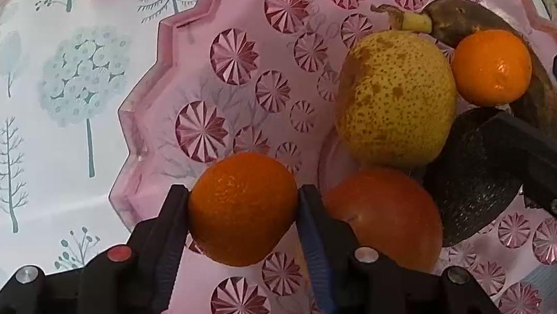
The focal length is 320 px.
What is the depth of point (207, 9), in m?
0.152
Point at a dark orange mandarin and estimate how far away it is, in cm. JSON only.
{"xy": [244, 201], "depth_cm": 10.1}
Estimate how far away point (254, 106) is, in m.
0.170
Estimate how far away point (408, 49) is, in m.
0.128
